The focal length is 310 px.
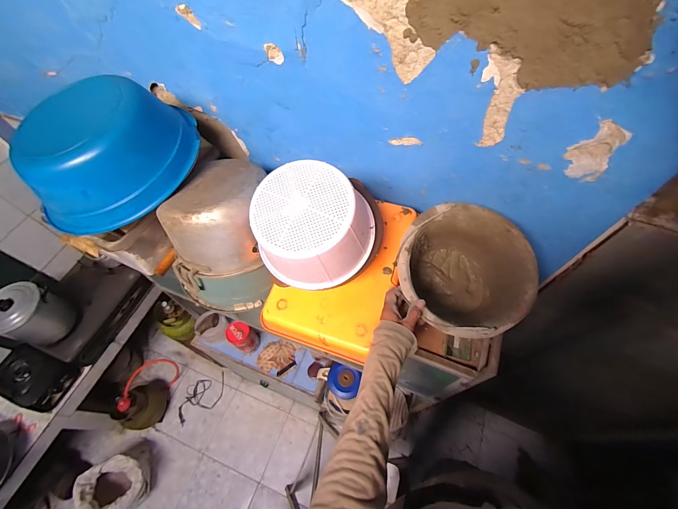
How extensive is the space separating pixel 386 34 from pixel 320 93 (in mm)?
163

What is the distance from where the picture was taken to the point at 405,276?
57.8 centimetres

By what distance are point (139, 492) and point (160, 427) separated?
0.417 meters

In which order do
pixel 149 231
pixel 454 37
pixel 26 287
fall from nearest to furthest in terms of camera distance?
pixel 454 37 → pixel 149 231 → pixel 26 287

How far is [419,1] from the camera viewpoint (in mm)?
419

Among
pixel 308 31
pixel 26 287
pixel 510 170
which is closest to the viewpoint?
pixel 308 31

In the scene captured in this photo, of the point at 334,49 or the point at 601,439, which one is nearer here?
the point at 334,49

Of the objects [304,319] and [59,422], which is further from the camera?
[59,422]

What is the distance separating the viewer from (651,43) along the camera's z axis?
366 mm

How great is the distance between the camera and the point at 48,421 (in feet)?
5.315

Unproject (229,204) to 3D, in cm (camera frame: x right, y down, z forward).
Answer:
(-19.8, -9.1, 55.5)

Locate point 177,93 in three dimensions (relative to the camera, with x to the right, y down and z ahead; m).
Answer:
(-0.389, -0.389, 0.742)

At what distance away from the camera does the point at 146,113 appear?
0.576m

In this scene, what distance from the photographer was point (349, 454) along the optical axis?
42.1 cm

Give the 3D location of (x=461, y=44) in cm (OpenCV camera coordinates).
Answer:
(17.4, -29.9, 43.8)

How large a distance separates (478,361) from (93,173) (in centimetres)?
79.8

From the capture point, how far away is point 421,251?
682mm

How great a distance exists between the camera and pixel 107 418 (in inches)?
76.19

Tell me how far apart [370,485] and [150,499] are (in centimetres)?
238.7

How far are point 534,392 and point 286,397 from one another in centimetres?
153.2

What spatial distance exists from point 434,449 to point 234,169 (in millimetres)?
2047

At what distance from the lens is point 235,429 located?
2056 mm

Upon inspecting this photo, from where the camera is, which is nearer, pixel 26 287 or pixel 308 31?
pixel 308 31
